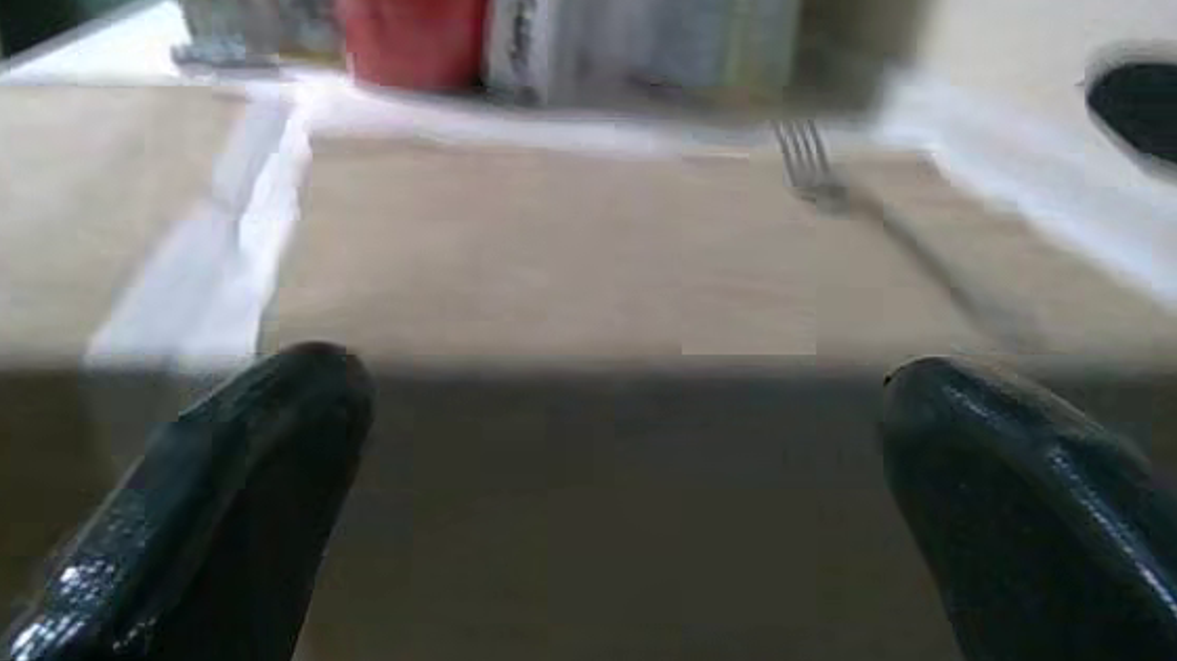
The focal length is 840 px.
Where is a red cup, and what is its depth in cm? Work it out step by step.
Location: (410, 5)
Opposite edges: (339, 10), (483, 23)
Size in the image = √((483 - 339)² + (23 - 10)²) = 145 px
Actual size ≈ 9.4 cm
Distance from the camera = focal length · actual size / size in the image = 840 · 9.4 / 145 = 54.5 cm
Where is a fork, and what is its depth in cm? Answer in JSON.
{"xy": [815, 183], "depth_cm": 42.8}
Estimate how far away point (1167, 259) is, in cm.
33.3
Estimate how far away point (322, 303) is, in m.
0.274
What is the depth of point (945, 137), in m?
0.485
